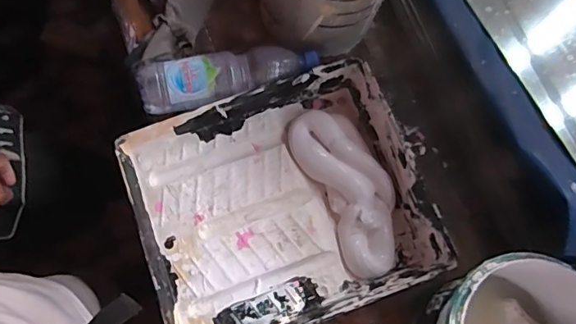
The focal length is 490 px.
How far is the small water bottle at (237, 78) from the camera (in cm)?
65.2
